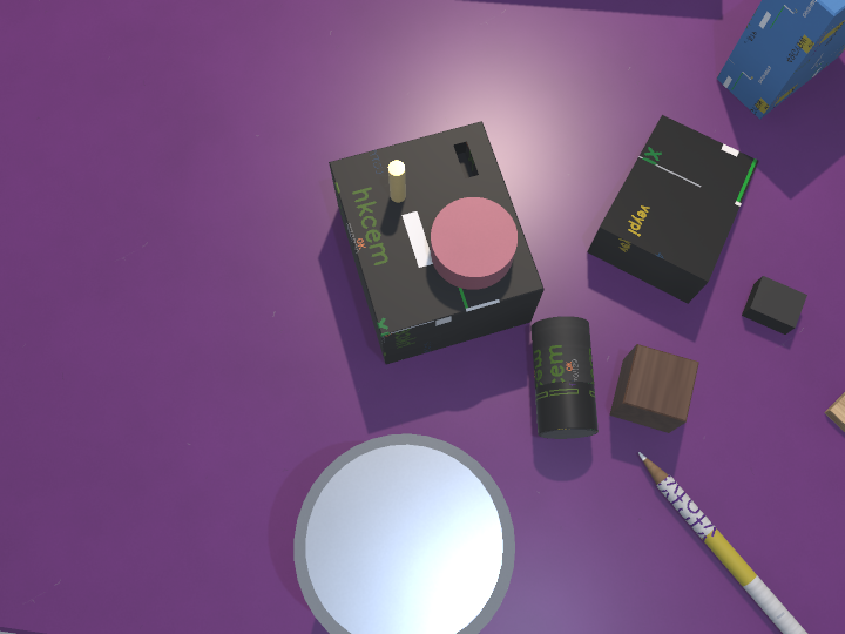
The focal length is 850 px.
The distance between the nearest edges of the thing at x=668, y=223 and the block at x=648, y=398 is 1.4in.
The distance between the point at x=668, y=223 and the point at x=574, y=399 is 3.8in.
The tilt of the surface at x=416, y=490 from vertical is 90°.
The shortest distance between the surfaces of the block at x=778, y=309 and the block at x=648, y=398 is 1.7in.
